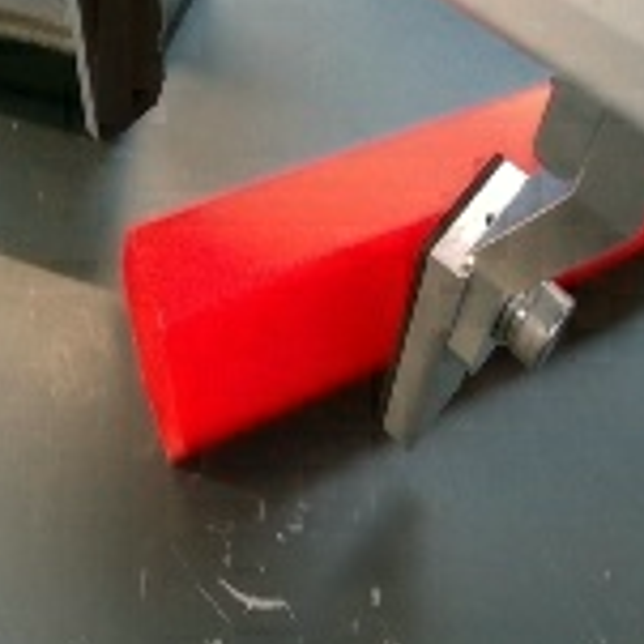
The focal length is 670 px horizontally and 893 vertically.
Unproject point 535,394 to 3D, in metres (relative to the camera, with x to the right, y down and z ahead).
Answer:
(0.052, 0.014, 0.173)

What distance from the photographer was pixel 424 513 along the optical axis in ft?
0.496

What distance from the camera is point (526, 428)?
167mm

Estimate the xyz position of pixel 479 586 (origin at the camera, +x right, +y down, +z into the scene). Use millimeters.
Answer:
(33, 42, 144)

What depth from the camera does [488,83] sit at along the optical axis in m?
0.243

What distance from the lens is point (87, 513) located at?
139 millimetres

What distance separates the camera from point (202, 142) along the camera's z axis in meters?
0.210

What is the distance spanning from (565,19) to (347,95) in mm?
161

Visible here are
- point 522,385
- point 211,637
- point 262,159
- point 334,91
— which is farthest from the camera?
point 334,91

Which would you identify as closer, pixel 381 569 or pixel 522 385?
pixel 381 569

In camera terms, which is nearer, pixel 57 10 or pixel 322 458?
pixel 322 458

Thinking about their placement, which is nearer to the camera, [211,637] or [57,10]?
[211,637]

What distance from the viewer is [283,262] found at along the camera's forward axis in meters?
0.135

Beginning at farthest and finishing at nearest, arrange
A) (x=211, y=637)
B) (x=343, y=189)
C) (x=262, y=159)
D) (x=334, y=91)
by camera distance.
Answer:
(x=334, y=91), (x=262, y=159), (x=343, y=189), (x=211, y=637)

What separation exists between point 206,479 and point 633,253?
127 millimetres

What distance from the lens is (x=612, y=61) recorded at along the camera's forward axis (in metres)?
0.072

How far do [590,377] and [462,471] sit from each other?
4.3 centimetres

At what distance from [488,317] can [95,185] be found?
0.128 metres

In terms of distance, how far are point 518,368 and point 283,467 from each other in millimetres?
65

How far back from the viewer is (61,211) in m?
0.186

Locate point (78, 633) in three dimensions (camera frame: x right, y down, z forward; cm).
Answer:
(-4.8, 4.7, 12.6)

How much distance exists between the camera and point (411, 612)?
0.139 meters
